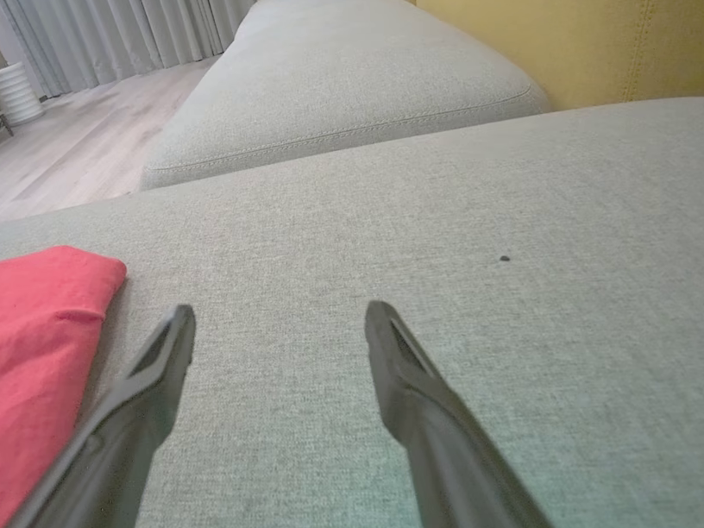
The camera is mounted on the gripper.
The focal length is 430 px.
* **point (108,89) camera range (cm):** 310.6
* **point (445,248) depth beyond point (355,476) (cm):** 9.0
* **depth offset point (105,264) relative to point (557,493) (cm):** 8.5
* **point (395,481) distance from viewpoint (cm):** 13.8
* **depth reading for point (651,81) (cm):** 50.2
